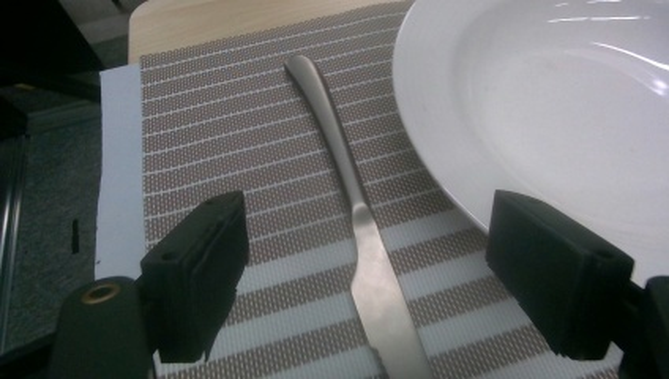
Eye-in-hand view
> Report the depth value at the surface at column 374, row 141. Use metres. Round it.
0.18 m, roughly.
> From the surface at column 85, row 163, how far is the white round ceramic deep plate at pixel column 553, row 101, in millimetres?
Approximately 1059 mm.
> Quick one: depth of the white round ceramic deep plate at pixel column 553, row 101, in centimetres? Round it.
About 18 cm from the camera.
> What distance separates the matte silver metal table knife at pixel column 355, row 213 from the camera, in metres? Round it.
0.16 m, roughly.
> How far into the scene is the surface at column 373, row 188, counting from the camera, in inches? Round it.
The surface at column 373, row 188 sits about 7 in away.
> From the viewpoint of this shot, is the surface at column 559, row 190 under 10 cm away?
nope
